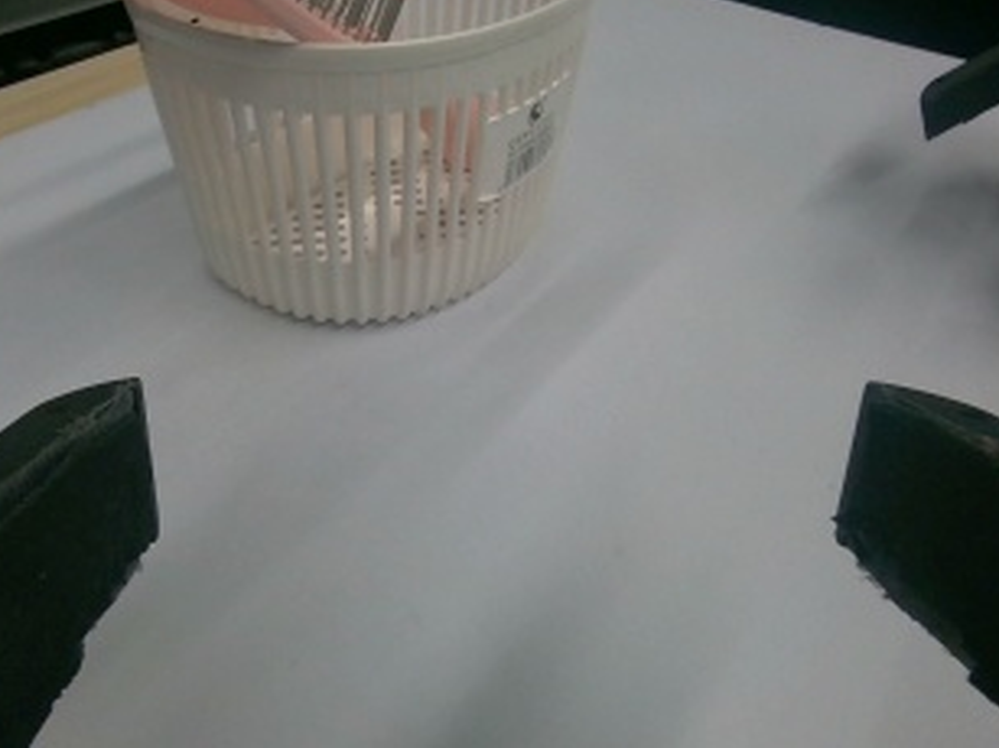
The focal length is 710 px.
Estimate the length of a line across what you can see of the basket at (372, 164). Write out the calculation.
Actual span ≈ 12.9 cm
Opposite edges: (177, 163), (562, 131)
Span in pixels = √((562 - 177)² + (163 - 131)²) = 386 px
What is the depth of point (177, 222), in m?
0.290
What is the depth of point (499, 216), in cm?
24.2
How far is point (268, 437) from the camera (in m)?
0.217
